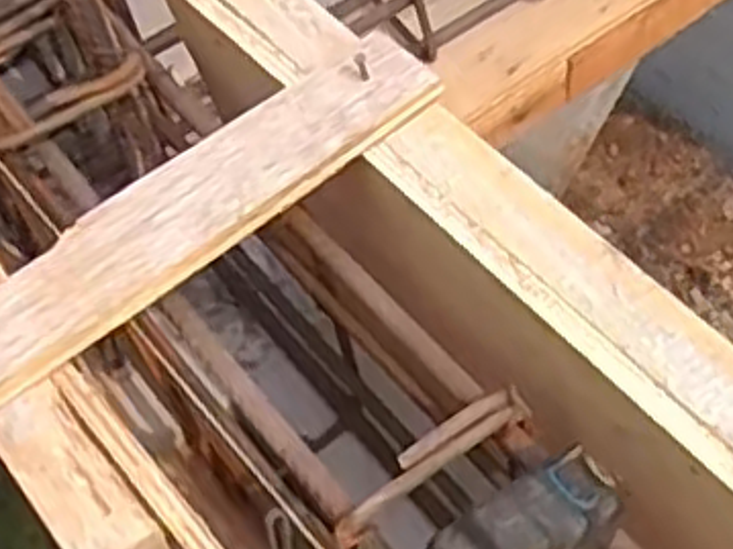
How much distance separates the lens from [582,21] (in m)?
0.97

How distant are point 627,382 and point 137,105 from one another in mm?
358

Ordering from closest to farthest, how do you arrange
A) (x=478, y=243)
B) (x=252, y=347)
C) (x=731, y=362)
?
(x=731, y=362)
(x=478, y=243)
(x=252, y=347)

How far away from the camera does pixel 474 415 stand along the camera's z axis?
0.50 m

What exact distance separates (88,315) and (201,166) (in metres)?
0.09

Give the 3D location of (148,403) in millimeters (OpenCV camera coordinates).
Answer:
(-156, 92, 827)

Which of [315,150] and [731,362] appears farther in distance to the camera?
[315,150]

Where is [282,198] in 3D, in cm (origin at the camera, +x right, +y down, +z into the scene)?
(-3.8, -3.5, 52.2)

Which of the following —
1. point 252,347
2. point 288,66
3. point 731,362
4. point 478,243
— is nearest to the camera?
point 731,362

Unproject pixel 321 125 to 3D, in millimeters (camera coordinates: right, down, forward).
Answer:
(-21, -71, 539)

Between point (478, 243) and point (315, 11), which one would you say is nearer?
point (478, 243)

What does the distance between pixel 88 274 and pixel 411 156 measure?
156 millimetres

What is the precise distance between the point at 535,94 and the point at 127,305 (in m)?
0.55

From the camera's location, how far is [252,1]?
614 mm

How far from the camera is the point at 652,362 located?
46.0 centimetres

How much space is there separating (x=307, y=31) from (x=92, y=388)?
0.22 meters

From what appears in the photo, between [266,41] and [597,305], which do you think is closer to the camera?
[597,305]

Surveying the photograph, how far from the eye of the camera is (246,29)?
23.74 inches

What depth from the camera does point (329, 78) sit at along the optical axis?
555 mm

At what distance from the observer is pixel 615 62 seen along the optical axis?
3.245 feet

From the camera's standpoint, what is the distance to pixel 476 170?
1.725 ft

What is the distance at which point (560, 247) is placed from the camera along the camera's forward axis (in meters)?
0.50

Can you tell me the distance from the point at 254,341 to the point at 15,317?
1.143 feet
